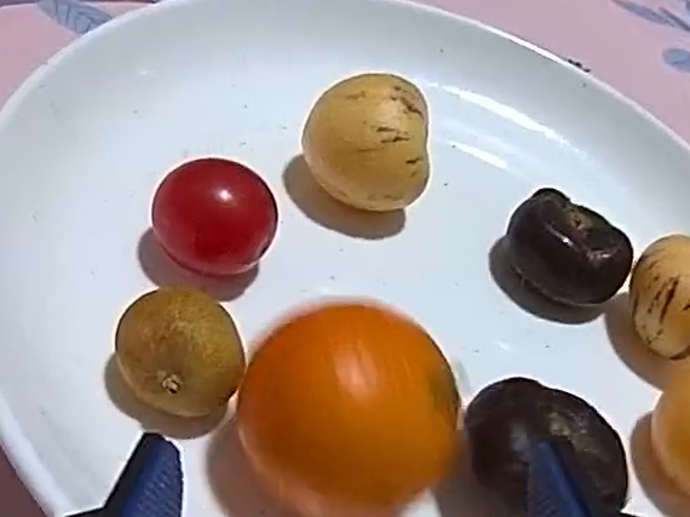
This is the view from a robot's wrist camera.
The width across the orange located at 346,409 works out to 44 millimetres.
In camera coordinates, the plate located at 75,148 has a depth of 196 millimetres.
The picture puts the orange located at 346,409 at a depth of 132 millimetres.
